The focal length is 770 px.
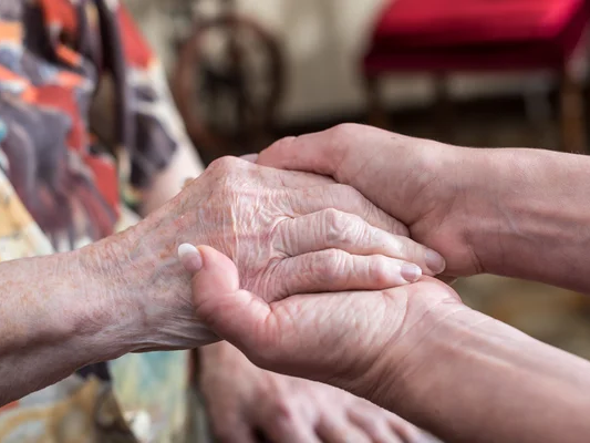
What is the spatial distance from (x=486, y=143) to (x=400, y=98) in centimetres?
55

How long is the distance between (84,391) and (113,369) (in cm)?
4

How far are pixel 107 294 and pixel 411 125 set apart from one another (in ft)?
10.3

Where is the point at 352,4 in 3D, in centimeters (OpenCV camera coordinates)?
(27, -101, 359)

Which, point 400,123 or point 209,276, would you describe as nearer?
point 209,276

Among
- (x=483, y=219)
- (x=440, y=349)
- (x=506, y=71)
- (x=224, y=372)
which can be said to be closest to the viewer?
(x=440, y=349)

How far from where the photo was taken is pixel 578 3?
259 centimetres

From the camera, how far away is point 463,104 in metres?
3.76

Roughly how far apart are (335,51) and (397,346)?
10.3ft

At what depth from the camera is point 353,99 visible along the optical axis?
3.75 metres

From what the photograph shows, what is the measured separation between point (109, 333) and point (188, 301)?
0.08m

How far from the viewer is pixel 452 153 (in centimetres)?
82

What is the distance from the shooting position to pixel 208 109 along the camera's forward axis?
12.0ft

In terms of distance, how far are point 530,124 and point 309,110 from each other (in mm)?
1038

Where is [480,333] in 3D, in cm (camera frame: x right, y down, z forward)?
(15, 9, 64)

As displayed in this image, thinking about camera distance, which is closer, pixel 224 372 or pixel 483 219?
pixel 483 219

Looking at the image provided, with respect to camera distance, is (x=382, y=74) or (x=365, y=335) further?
(x=382, y=74)

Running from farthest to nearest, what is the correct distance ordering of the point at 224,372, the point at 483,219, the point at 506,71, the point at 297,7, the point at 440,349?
the point at 297,7
the point at 506,71
the point at 224,372
the point at 483,219
the point at 440,349

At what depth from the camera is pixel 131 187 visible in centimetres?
108

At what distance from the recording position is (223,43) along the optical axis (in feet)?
11.7

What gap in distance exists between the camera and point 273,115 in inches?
144

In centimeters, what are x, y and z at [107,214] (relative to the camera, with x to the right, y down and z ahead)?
(-24, -1, 98)

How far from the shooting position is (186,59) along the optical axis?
11.0 feet
